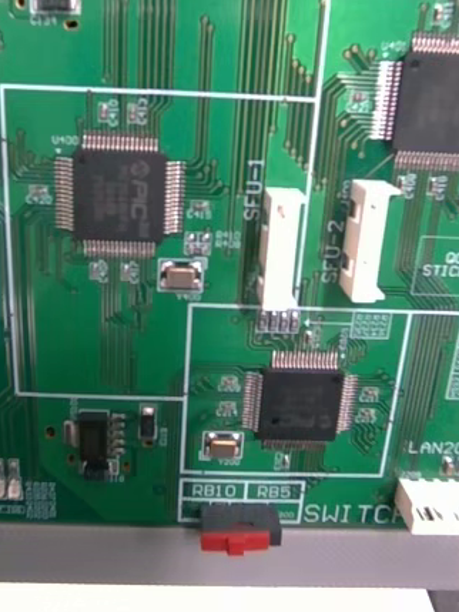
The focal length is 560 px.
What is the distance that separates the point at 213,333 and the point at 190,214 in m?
0.014

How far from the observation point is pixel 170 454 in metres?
0.073

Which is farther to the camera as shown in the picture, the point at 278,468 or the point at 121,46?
the point at 278,468

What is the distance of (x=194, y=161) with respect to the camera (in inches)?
2.28

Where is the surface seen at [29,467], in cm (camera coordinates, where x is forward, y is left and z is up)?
(7.2, 2.5, -2.0)

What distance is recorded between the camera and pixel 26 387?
0.067m

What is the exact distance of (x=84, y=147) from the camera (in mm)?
56

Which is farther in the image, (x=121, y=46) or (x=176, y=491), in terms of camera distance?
(x=176, y=491)

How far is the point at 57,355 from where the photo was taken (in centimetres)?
6.5

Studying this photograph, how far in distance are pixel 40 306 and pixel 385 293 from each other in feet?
0.130

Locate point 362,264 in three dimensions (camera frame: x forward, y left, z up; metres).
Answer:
(0.061, -0.014, 0.005)

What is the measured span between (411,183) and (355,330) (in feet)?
0.059

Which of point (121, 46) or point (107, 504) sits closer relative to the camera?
point (121, 46)

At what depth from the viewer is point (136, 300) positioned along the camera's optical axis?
0.064 metres

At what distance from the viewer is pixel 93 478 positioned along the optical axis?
0.073m

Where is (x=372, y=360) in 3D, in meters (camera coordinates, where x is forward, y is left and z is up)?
(0.069, -0.017, -0.006)

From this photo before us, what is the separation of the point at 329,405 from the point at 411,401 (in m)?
0.010

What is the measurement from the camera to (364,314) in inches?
2.63

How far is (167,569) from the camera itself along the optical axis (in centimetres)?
8.1

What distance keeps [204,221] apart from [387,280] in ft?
0.072
